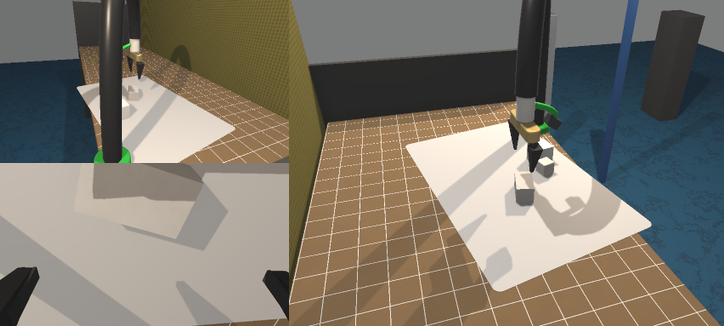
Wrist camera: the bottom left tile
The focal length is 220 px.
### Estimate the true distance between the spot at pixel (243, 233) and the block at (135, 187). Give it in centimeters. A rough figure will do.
12 centimeters

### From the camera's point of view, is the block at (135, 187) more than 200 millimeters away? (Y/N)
N

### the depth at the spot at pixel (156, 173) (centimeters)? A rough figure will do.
13 centimeters

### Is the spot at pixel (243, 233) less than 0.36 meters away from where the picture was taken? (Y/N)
Y

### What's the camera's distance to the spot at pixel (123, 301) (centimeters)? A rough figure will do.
26 centimeters

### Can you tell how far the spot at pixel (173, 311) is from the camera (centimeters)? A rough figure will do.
27 centimeters

